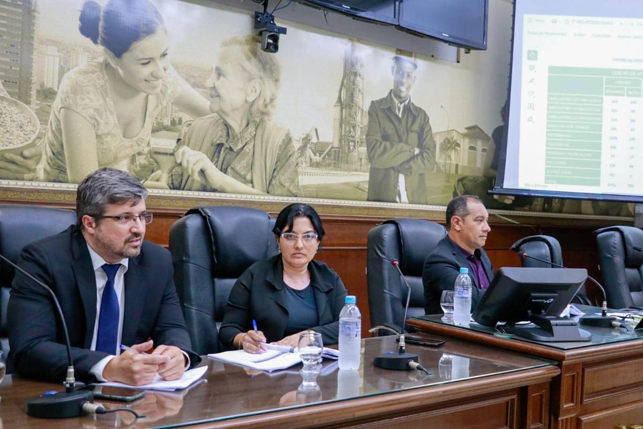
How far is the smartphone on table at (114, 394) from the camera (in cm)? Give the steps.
Opposite edges: (83, 388), (145, 393)
Physical span ≈ 14.0 cm
Span in the image = √((145 − 83)² + (393 − 388)²) = 62 px
Focal length ≈ 650 px
Depth = focal length × physical span ÷ span in the image = 650 × 14.0 ÷ 62 = 146.8 cm
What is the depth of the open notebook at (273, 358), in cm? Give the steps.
Opposite edges: (208, 357), (338, 354)
Physical span ≈ 37.1 cm
Span in the image = √((338 − 208)² + (357 − 354)²) = 130 px
Depth = focal length × physical span ÷ span in the image = 650 × 37.1 ÷ 130 = 185.5 cm
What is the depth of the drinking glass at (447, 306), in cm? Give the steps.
Opposite edges: (447, 290), (446, 322)
Physical span ≈ 12.4 cm
Span in the image = √((447 − 446)² + (322 − 290)²) = 32 px
Depth = focal length × physical span ÷ span in the image = 650 × 12.4 ÷ 32 = 251.9 cm
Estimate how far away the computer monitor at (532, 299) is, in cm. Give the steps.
Opposite edges: (472, 317), (576, 319)
Physical span ≈ 34.6 cm
Span in the image = √((576 − 472)² + (319 − 317)²) = 104 px
Depth = focal length × physical span ÷ span in the image = 650 × 34.6 ÷ 104 = 216.2 cm
